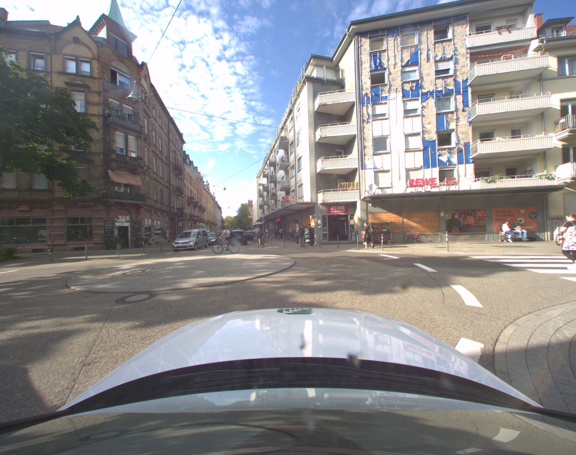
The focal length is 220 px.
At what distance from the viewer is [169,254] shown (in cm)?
1539

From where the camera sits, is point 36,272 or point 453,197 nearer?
point 36,272

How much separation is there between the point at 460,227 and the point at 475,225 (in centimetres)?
103

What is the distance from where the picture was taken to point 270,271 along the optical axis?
23.1ft

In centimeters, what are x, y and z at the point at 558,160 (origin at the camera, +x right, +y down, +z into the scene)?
(1897, -462, 1532)

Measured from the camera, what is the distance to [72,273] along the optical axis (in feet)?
27.5

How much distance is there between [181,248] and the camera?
17.2m

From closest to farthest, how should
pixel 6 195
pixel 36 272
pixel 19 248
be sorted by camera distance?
pixel 36 272
pixel 19 248
pixel 6 195

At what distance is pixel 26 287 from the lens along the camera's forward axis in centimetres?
627

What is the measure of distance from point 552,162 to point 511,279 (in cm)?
1711

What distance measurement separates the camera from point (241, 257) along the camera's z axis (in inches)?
412

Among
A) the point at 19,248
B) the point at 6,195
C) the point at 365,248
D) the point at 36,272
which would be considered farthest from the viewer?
the point at 6,195

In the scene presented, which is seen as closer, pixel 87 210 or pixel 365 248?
pixel 365 248

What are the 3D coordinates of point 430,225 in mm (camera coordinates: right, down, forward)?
(10660, -44, 16612)

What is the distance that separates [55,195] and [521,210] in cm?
3720

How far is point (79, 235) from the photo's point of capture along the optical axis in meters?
19.1

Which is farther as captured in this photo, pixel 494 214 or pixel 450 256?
pixel 494 214

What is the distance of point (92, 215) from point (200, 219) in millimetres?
39433

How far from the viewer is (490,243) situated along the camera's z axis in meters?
14.5

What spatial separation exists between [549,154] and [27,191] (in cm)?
4091

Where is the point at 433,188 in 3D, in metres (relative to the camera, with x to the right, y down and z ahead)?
(10.92, -2.88, 16.66)

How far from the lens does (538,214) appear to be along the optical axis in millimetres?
15423

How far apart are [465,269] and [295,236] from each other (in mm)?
18300
